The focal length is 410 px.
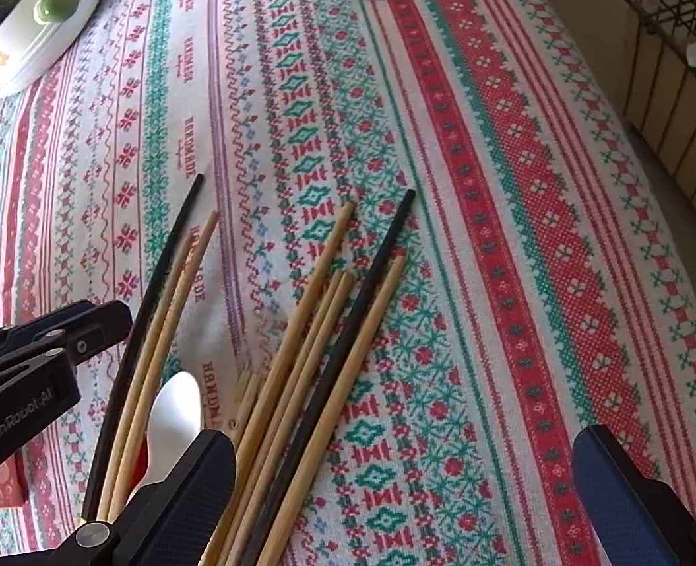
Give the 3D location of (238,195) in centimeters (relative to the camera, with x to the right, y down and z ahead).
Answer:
(-5.6, -4.4, 23.7)

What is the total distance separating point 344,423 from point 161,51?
0.27 meters

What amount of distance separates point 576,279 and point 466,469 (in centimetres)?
8.3

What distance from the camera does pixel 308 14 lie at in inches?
10.08

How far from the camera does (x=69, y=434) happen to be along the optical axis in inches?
9.40

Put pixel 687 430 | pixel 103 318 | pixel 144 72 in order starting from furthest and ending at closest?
pixel 144 72 → pixel 103 318 → pixel 687 430

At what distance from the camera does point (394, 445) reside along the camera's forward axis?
0.18 m

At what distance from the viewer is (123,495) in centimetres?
20.4

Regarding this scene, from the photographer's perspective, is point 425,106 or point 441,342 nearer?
point 441,342

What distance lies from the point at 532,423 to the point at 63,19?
39.3 centimetres

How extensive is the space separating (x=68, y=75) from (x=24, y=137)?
62mm

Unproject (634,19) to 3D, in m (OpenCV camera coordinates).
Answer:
(0.232, -0.225, 0.308)

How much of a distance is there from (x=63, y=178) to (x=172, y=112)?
9.9 cm

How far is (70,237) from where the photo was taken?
27.5 centimetres

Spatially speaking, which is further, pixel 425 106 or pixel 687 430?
pixel 425 106

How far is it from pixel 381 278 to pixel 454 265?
1.22 inches

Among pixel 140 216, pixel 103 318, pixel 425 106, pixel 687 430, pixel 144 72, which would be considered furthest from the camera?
pixel 144 72

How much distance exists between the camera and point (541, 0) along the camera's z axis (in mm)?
212

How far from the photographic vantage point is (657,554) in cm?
6.1

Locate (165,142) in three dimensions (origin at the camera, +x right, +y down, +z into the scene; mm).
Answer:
(-110, -83, 265)

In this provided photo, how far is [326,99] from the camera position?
0.771 feet

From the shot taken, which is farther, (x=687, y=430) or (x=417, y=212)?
(x=417, y=212)

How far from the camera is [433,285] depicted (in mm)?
191
